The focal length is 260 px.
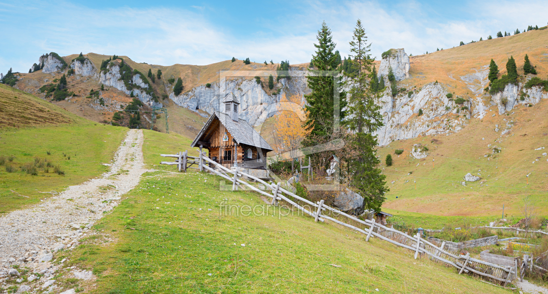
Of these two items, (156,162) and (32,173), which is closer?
(32,173)

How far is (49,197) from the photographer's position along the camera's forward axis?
12.4 meters

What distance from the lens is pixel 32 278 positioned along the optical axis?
583 cm

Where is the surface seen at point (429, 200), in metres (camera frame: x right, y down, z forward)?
(27.40, 9.31, 45.94)

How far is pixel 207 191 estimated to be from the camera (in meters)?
17.1

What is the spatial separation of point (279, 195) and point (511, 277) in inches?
529

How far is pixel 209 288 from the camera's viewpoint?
5927 millimetres

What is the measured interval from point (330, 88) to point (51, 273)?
2588 cm

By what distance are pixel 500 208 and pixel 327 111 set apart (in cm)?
3110

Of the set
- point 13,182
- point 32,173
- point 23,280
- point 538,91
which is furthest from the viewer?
point 538,91

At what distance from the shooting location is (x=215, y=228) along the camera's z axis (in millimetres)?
10050

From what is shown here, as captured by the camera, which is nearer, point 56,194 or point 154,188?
point 56,194

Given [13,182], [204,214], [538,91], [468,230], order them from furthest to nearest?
[538,91] → [468,230] → [13,182] → [204,214]

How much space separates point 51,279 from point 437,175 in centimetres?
6286

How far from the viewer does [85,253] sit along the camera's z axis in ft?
22.8

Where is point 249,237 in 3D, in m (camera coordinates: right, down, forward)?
(-0.90, 3.35, 9.79)

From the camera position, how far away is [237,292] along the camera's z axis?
19.6 feet

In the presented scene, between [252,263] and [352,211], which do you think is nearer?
[252,263]

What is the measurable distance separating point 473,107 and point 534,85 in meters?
13.1

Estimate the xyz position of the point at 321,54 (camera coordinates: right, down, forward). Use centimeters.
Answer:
(541, -1056, 2986)

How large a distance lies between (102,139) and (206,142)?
72.7 feet

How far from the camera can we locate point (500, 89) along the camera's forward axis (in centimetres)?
6782

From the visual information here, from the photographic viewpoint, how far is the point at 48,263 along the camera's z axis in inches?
254
